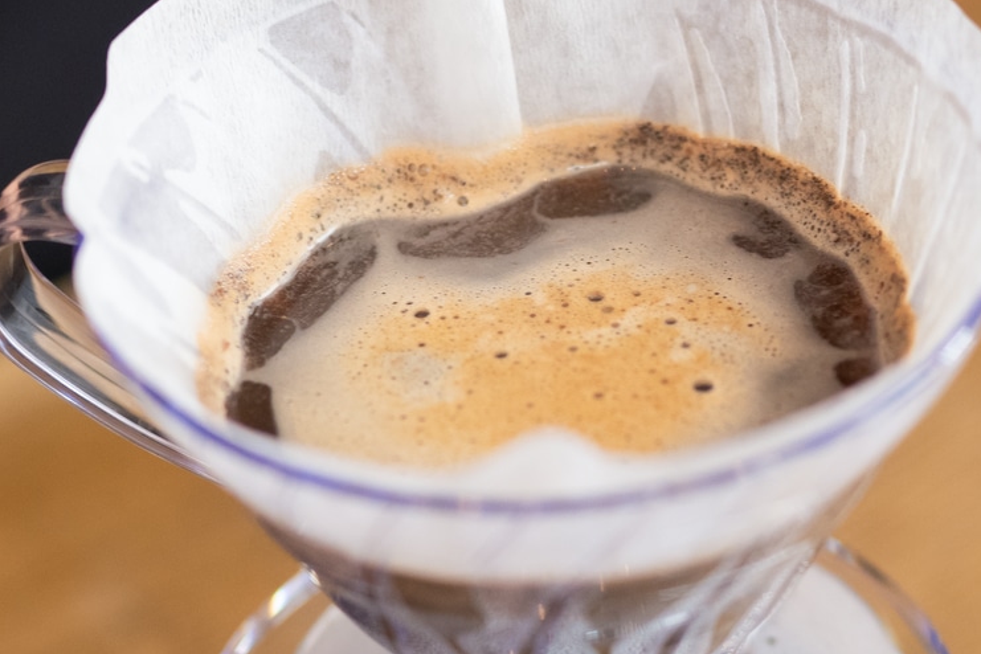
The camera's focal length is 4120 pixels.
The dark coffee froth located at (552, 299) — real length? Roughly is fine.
8 cm
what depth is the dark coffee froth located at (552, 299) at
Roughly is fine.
50 cm
